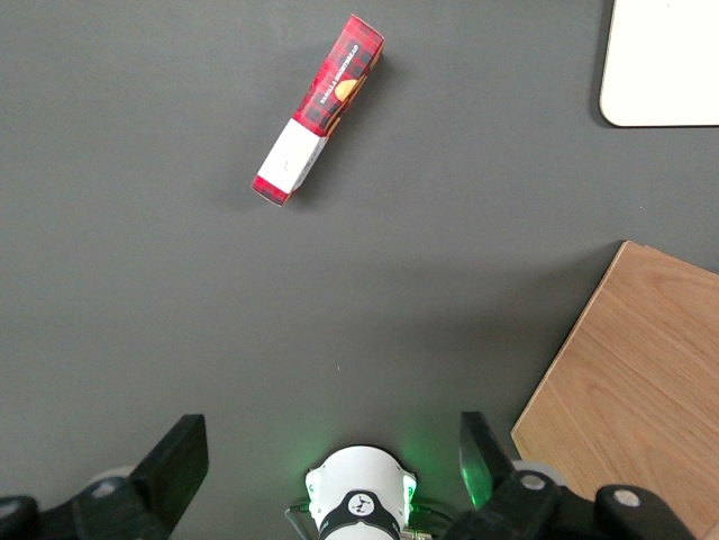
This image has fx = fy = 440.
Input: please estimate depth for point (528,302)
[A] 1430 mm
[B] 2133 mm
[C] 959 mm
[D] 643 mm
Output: D
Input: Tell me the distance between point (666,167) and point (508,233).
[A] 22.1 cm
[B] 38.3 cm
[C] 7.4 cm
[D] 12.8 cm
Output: A
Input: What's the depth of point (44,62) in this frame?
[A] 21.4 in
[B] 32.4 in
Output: A
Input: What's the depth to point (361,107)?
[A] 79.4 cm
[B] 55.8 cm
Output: B
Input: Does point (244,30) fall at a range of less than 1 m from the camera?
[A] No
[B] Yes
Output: B
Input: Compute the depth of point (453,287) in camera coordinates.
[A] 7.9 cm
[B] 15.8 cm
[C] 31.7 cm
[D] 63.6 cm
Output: D
